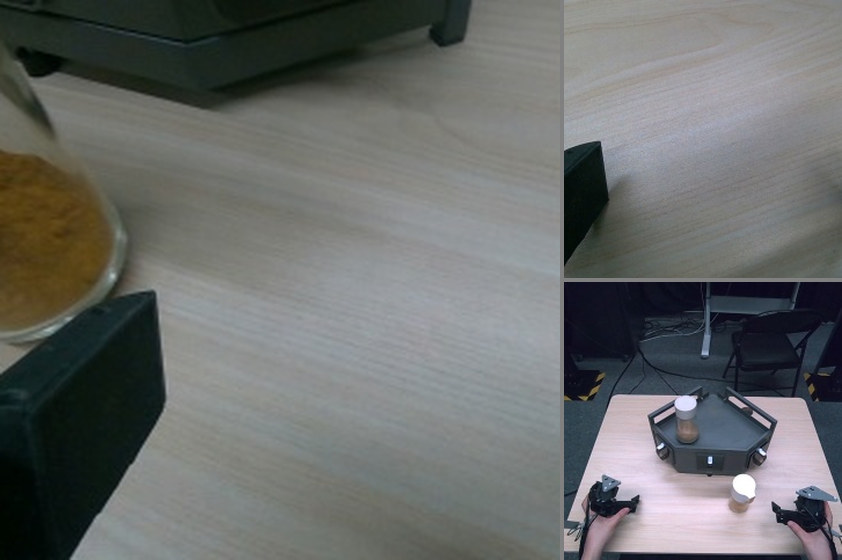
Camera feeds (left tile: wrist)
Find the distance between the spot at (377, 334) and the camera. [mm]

106 mm

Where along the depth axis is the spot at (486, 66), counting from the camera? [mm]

149 mm

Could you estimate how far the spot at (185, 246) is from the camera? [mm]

128 mm

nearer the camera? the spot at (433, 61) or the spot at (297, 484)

The spot at (297, 484)

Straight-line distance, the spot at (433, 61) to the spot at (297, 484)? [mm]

130 mm

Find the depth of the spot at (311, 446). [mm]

96 mm

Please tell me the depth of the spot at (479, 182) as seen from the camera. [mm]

124 mm

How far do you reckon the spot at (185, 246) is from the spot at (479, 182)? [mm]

76 mm

